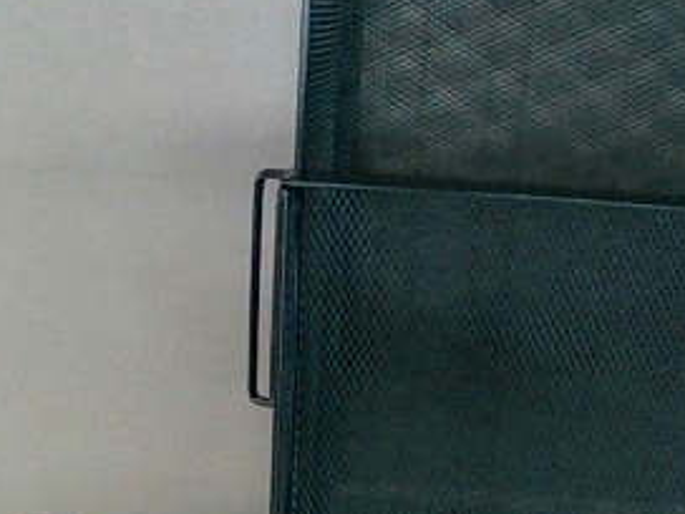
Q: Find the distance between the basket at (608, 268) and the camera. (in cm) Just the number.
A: 47.5
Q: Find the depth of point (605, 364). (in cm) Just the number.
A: 48.7
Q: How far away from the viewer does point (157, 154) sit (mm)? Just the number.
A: 495
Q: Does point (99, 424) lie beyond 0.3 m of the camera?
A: yep
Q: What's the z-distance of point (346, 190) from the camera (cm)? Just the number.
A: 35.4
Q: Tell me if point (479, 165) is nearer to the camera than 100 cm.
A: yep
